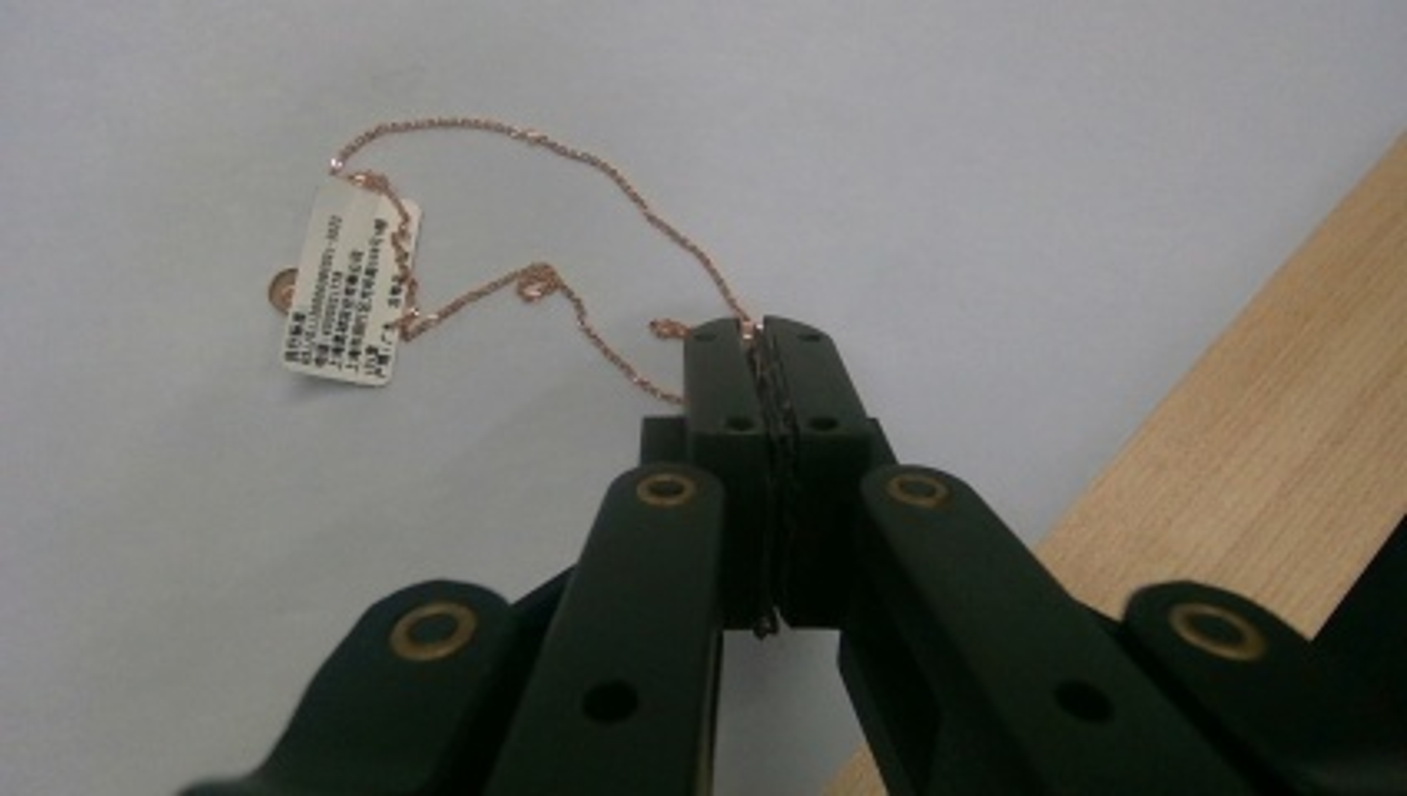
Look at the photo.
- How far should the jaws open to grab the small white tag, in inches? Return JSON.
- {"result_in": 0.6}
- So how long's the small white tag, in inches? Return JSON.
- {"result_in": 1.2}
